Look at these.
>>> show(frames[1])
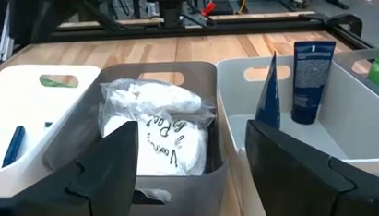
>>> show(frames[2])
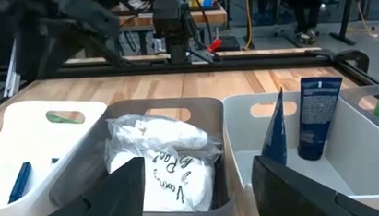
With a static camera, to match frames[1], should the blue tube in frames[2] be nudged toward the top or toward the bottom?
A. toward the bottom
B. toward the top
B.
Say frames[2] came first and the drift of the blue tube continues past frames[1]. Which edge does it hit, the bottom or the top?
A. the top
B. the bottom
A.
